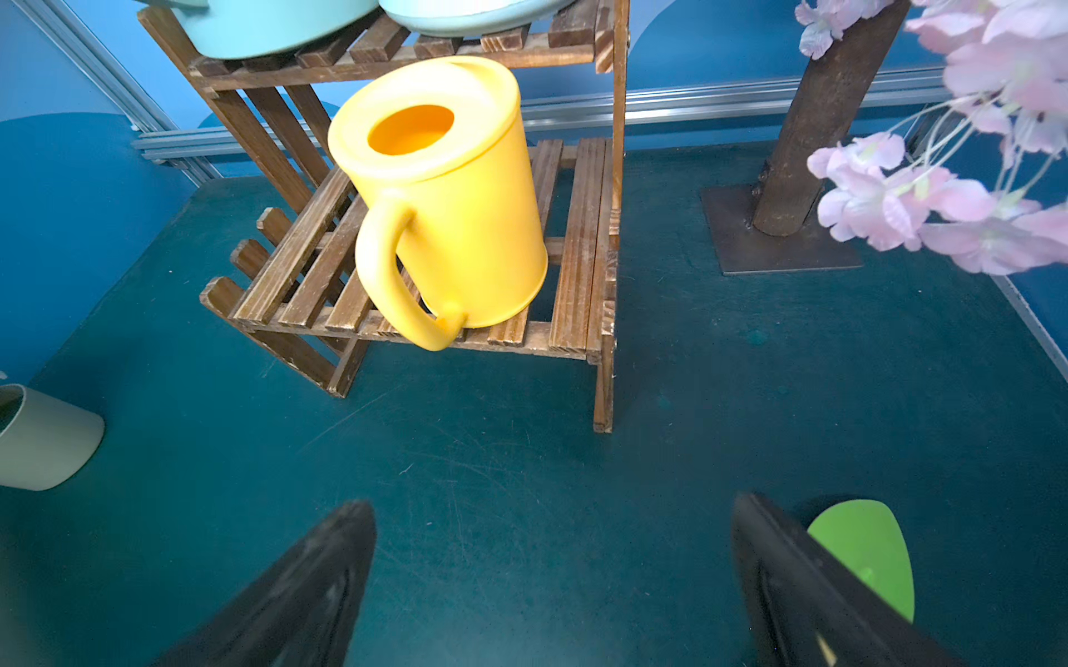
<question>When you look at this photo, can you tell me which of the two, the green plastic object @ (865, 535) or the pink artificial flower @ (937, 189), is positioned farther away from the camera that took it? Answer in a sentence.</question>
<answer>The green plastic object, it's more distant.</answer>
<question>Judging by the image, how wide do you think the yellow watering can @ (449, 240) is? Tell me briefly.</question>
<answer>Somewhere near 0.089 metres.</answer>
